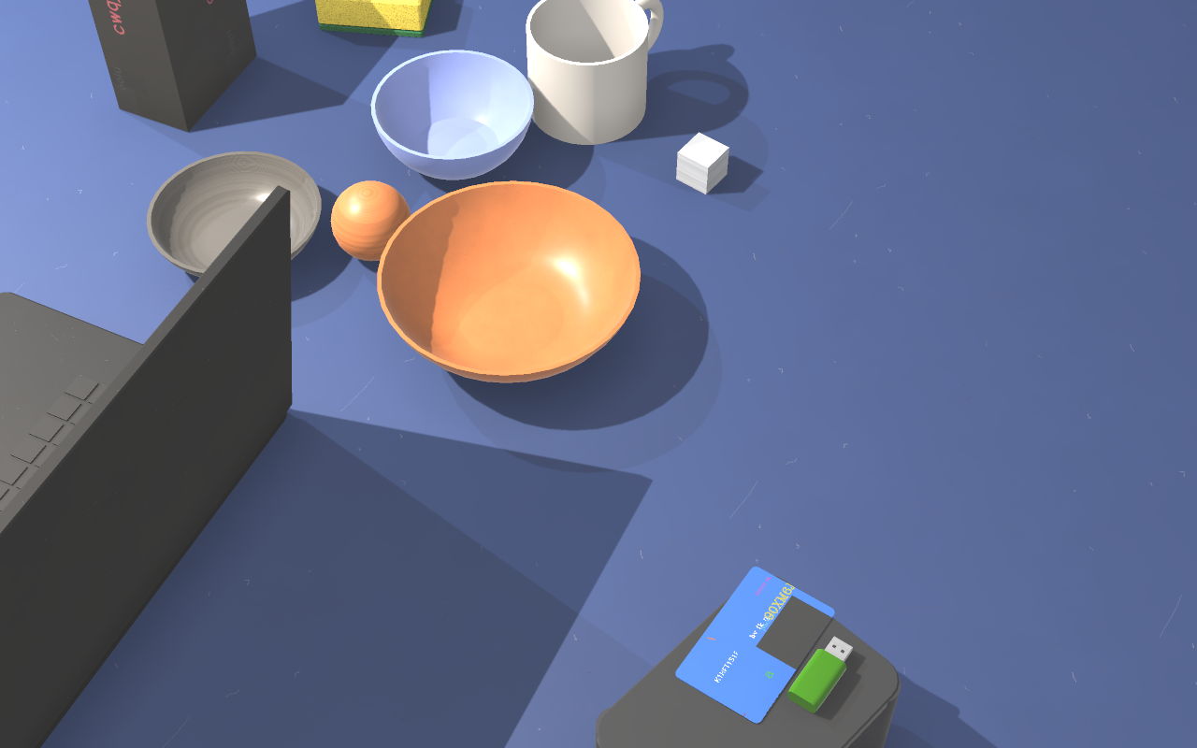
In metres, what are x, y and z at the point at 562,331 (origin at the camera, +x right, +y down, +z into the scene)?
(-0.025, -0.029, 1.159)

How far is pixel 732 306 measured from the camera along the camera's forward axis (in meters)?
1.180

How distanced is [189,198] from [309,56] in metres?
0.189

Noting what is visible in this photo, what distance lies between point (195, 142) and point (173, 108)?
0.098 feet

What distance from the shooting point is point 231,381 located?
38.87 inches

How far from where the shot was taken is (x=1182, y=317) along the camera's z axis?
1.175 m

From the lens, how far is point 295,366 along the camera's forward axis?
45.05 inches

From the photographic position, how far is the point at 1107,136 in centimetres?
129.1

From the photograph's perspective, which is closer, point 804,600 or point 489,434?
point 804,600

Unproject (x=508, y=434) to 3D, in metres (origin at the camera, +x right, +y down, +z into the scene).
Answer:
(-0.060, 0.040, 1.108)

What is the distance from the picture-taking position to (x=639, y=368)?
3.752 feet

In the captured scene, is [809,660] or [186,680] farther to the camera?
[186,680]

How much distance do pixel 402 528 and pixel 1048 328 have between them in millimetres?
468

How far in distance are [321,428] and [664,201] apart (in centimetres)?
31.5

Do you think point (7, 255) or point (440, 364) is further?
point (7, 255)

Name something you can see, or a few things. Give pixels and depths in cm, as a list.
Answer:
- bowl [453, 112]: 129.4 cm
- ball [367, 218]: 116.4 cm

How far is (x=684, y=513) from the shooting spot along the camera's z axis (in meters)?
1.068

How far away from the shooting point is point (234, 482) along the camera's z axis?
107.5cm
